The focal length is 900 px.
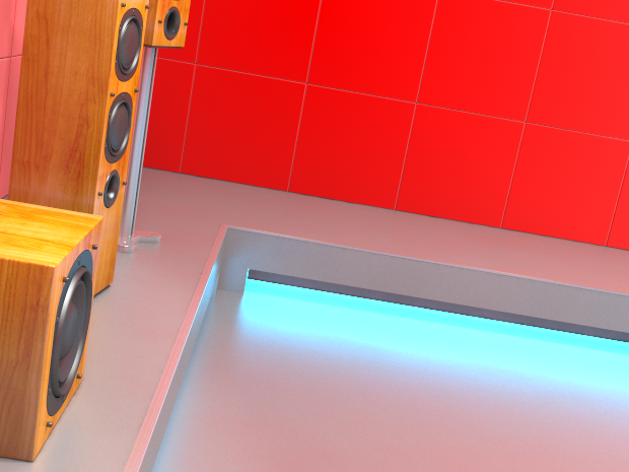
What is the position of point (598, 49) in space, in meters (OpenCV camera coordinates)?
(1.25, -0.82, 3.97)

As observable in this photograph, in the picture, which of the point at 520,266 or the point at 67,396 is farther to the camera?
the point at 520,266

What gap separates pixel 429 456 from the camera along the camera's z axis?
2395 mm

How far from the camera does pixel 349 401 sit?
2640mm

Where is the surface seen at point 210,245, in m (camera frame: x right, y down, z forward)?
(-0.35, 0.03, 3.06)

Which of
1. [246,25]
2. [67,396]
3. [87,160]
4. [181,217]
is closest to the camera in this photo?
[67,396]

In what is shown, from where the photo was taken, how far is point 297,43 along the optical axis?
13.0 feet

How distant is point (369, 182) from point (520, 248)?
74cm

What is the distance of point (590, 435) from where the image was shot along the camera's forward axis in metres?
2.71

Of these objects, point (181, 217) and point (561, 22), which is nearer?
point (181, 217)

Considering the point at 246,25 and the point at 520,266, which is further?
the point at 246,25

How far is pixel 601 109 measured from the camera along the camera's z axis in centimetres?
404

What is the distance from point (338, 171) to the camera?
4101 mm

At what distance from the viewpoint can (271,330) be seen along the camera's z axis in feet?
10.1

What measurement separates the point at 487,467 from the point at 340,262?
117 centimetres

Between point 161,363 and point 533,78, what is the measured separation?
2.56 metres

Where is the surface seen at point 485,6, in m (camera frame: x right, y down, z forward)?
(0.75, -1.00, 3.92)

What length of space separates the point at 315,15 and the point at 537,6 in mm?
971

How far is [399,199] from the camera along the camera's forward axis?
414 cm

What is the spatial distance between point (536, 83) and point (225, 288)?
1699mm

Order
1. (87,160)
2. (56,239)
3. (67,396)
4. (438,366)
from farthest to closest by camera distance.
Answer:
1. (438,366)
2. (87,160)
3. (67,396)
4. (56,239)

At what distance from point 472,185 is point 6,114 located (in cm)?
208

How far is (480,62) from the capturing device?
13.1 feet
